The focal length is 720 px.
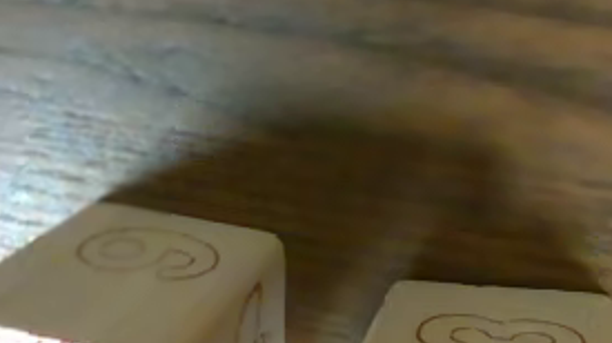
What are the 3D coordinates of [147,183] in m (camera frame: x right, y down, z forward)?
(-0.021, 0.002, 0.107)

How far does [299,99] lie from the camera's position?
0.09m

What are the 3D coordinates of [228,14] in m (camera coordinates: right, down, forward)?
(-0.009, -0.019, 0.093)

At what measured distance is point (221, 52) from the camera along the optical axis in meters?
0.10

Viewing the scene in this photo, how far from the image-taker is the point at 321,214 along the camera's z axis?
9.9 centimetres

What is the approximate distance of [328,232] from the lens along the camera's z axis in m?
0.10

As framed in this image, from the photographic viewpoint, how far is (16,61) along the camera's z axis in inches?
4.22

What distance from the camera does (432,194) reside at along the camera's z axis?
0.300ft

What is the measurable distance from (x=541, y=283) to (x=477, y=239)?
1.0cm

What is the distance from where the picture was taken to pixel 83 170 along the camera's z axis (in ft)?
0.36

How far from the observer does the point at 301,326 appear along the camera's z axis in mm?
107

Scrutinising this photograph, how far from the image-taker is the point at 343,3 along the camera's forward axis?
0.09 meters

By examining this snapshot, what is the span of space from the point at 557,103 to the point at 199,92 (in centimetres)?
4.6

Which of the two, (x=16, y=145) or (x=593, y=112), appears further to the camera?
(x=16, y=145)

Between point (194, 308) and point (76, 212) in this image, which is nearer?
point (194, 308)

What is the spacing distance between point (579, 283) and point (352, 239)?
31mm

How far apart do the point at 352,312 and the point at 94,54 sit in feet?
0.16

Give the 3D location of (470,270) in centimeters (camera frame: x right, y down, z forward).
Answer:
(2.2, 1.3, 9.3)

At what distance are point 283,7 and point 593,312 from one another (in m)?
0.05

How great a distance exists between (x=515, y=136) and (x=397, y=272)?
0.03 metres
